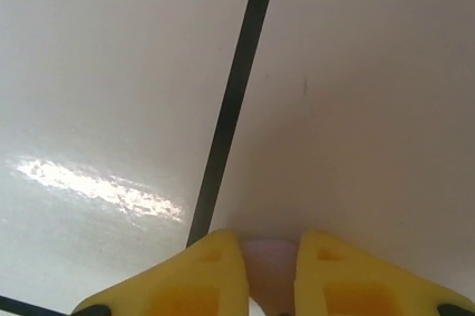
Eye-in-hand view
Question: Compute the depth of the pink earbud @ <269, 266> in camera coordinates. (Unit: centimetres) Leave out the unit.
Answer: 9.2

